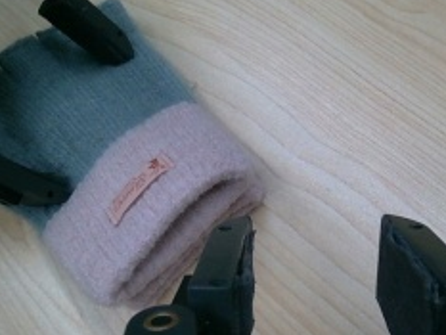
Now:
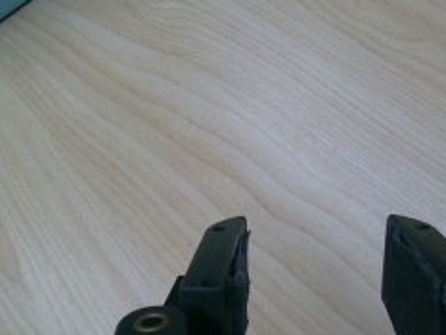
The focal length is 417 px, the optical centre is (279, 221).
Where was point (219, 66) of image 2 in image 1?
[222, 31]
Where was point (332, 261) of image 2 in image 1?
[336, 221]
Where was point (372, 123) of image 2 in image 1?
[375, 90]
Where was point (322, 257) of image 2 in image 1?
[327, 218]
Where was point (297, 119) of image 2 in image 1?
[301, 85]
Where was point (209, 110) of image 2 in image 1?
[213, 74]
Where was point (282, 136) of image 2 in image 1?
[286, 102]
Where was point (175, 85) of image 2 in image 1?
[178, 49]
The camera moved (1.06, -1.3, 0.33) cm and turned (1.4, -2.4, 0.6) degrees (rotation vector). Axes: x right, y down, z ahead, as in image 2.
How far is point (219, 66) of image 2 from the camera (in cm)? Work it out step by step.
In image 1: (222, 31)
Lens distortion: small
Without the rotation = (222, 31) rotated by (-1.4, 2.4, -0.6) degrees = (238, 45)
Parallax in y = 45 - 66 = -21 px
Pixels from centre = 45 - 221 = -176 px
Depth = (focal length × move down - pixels from centre × move ahead) / parallax = (417 × (-1.3) - (-176) × 0.33) / (-21) = (-542.1 - (-58.08)) / (-21) = -484.02 / (-21) = 23.0 cm
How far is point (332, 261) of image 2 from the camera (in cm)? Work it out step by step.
In image 1: (336, 221)
Lens distortion: small
Without the rotation = (336, 221) rotated by (-1.4, 2.4, -0.6) degrees = (354, 231)
Parallax in y = 231 - 261 = -30 px
Pixels from centre = 231 - 221 = 10 px
Depth = (focal length × move down - pixels from centre × move ahead) / parallax = (417 × (-1.3) - 10 × 0.33) / (-30) = (-542.1 - 3.3) / (-30) = -545.4 / (-30) = 18.2 cm
